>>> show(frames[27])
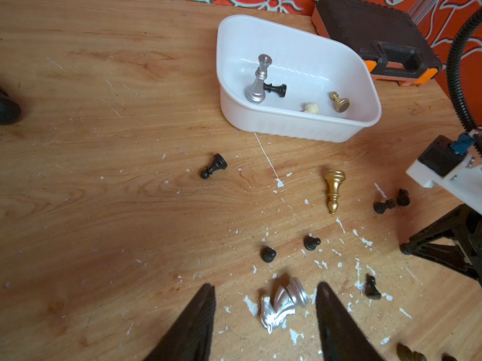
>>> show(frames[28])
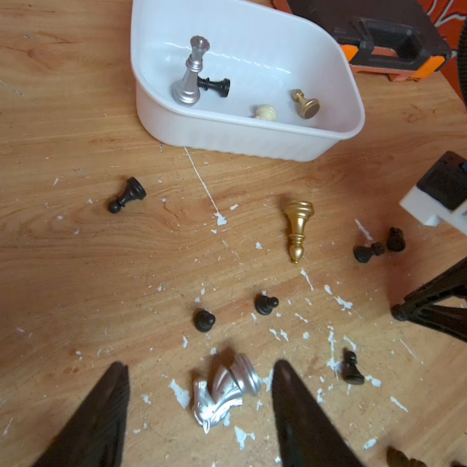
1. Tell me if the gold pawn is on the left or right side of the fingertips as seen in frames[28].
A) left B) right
B
